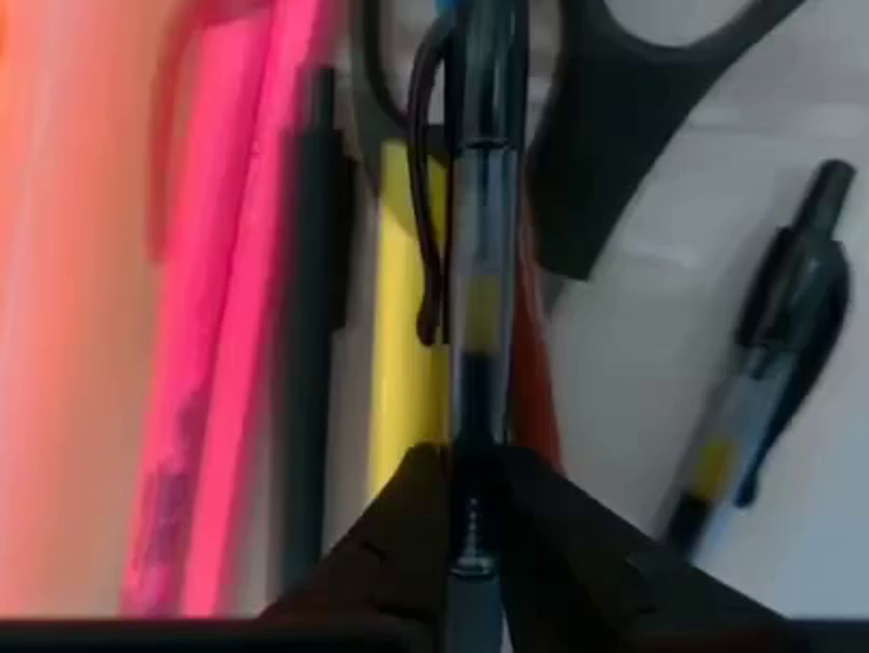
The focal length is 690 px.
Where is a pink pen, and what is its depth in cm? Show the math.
Position in the image: (174, 383)
Opposite edges: (162, 284), (224, 294)
Size in pixels = sqrt((224 - 162)**2 + (294 - 284)**2) = 63 px
Physical size ~ 1.1 cm
Distance = focal length * physical size / size in pixels = 690 * 1.1 / 63 = 12.0 cm
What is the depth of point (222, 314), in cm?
11.9
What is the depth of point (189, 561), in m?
0.127
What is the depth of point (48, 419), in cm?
13.5
